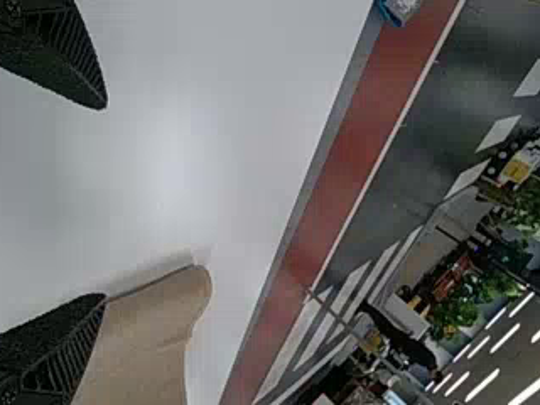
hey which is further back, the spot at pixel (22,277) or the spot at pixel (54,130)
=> Comparing how far the spot at pixel (22,277) and the spot at pixel (54,130) are from the camera, the farther is the spot at pixel (22,277).
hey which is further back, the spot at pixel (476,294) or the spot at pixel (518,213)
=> Comparing how far the spot at pixel (476,294) and the spot at pixel (518,213) are from the camera, the farther is the spot at pixel (476,294).
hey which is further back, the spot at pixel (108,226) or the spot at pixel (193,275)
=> Comparing how far the spot at pixel (108,226) and the spot at pixel (193,275) are from the camera, the farther is the spot at pixel (193,275).
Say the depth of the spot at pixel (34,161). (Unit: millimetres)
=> From where the picture was taken, the spot at pixel (34,161) is about 234 mm away.
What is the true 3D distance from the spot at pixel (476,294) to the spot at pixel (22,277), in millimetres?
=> Taking depth into account, the spot at pixel (476,294) and the spot at pixel (22,277) are 12062 mm apart.
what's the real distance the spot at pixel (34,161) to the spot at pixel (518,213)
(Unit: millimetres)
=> distance from the spot at pixel (34,161) to the spot at pixel (518,213) is roughly 9303 mm
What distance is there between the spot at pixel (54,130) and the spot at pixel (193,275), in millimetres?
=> The spot at pixel (54,130) and the spot at pixel (193,275) sit about 240 mm from each other.
